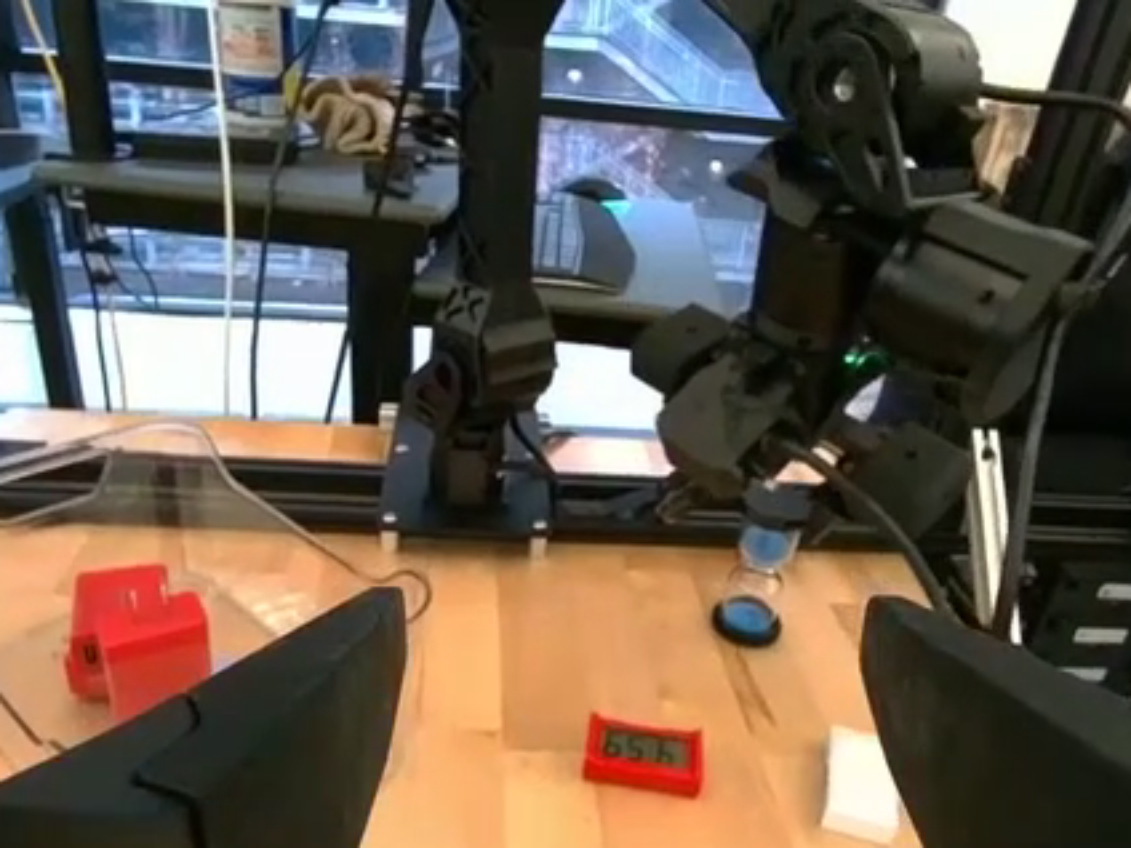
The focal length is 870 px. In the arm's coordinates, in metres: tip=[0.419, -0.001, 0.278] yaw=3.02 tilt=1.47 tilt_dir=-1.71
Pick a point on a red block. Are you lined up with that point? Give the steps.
Red block: at (153, 638)
Where the gripper would land if lowered vertically: below the image
Gap right in the image ≈ -0.174 m
Gap up in the image ≈ 0.235 m
Image right, in the arm's axes = (cos(yaw), sin(yaw)) = (cos(3.02), sin(3.02)) = (-0.993, 0.121)
Image up, in the arm's axes = (-sin(yaw), cos(yaw)) = (-0.121, -0.993)
Move = gap right × image right + gap up × image up = -0.174 × (-0.993, 0.121) + 0.235 × (-0.121, -0.993) = (0.144, -0.254) m
Goal = tip + move = (0.419, -0.001) + (0.144, -0.254) = (0.563, -0.255) m
Length of the move = √(0.144² + (-0.254)²) = 0.292 m
Lined up (within 0.02 m)? 0.292 ≥ 0.02, so no
